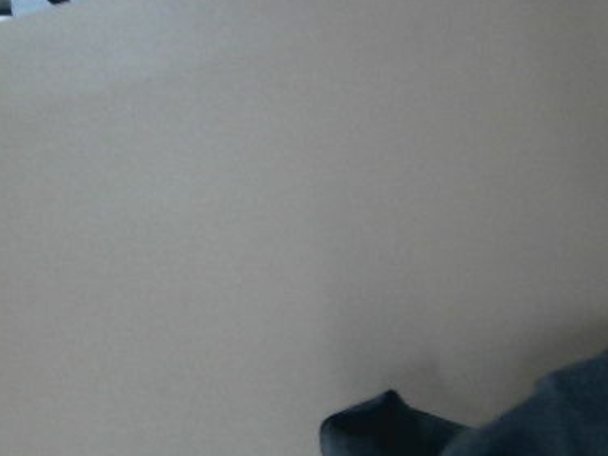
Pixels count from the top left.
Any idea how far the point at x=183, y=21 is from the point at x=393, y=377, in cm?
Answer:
approx. 15.2 centimetres
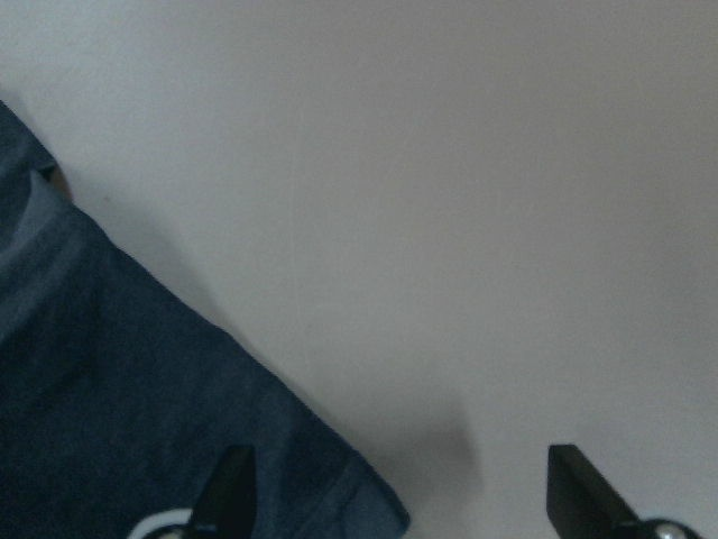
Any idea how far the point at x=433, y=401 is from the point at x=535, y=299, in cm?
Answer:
approx. 4.9 centimetres
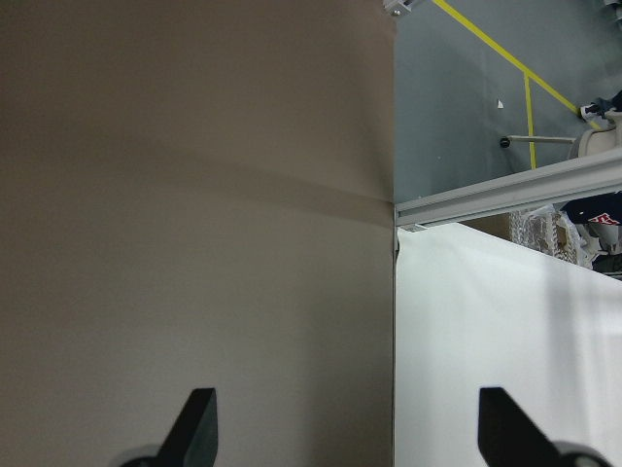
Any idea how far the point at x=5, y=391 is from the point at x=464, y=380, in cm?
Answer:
approx. 50.9 centimetres
